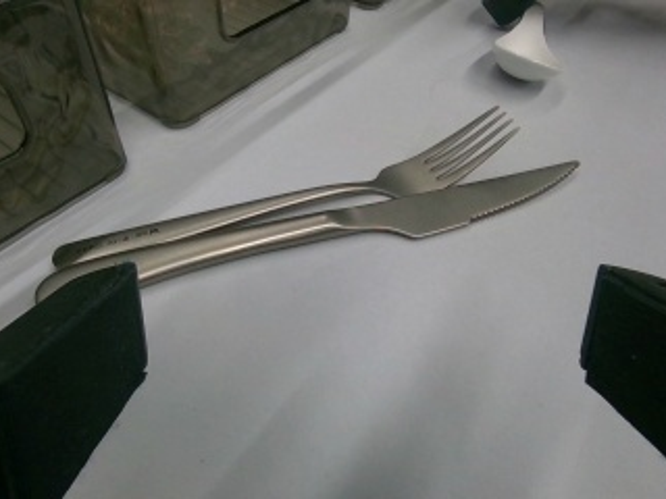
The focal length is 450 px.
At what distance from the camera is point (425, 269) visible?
17.2cm

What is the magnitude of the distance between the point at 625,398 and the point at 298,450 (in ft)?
0.276

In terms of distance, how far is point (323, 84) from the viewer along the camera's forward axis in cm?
24.8

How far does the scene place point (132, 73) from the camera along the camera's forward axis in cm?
20.2

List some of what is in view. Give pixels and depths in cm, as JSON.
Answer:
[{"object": "steel fork", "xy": [448, 163], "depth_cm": 21.2}, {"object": "steel knife", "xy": [444, 211], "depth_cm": 18.9}, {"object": "spoon", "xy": [525, 53], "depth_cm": 25.0}]

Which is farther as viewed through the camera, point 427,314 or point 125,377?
point 427,314

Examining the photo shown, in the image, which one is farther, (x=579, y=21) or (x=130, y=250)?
(x=579, y=21)

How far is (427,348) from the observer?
152mm

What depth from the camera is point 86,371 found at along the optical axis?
68mm

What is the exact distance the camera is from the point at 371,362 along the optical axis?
5.76 inches

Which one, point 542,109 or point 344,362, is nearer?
point 344,362

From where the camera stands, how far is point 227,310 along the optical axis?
0.506 ft

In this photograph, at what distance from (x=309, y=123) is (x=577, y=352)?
15.3cm

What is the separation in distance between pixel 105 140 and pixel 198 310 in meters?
0.082

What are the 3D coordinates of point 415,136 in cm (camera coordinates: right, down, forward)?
(4.1, -5.6, 22.5)

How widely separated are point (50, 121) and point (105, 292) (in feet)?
0.368

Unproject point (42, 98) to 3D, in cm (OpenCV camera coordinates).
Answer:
(-9.8, -5.1, 14.7)

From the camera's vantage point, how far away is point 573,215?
197 millimetres
